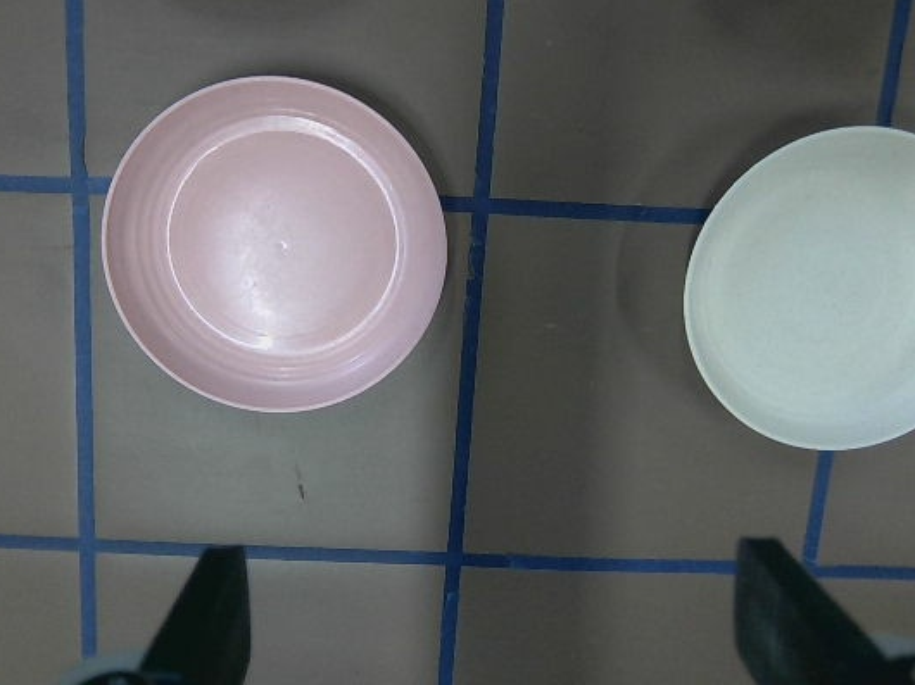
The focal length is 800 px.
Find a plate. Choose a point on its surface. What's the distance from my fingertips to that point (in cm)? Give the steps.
Where the fingertips would meet: pixel (486, 561), depth ≈ 16.0 cm
Plate: pixel (827, 287), depth ≈ 50.2 cm
Forward = object depth − fingertip depth = 50.2 − 16.0 = 34.2 cm
Right of the fingertips ≈ 24.1 cm
Down from the fingertips ≈ -4.9 cm
Distance = √(forward² + right² + down²) = √(34.2² + 24.1² + (-4.9)²) = 42.1 cm
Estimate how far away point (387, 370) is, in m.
0.495
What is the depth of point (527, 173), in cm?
49.0
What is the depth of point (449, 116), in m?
0.482
